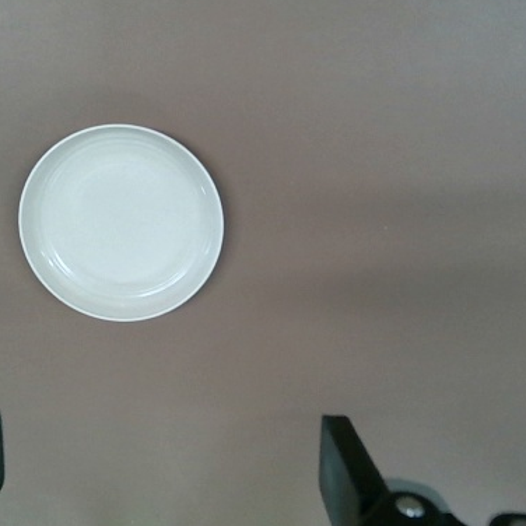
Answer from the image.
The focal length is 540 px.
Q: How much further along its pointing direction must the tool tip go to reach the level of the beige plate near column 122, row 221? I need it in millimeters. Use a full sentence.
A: In the pointing direction, the distance still to close between the jaws and the beige plate near column 122, row 221 is 389 mm.
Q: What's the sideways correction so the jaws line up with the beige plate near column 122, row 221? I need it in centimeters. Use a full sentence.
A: Compared with the fingertips, the beige plate near column 122, row 221 sits off to the side by 6.6 cm left.
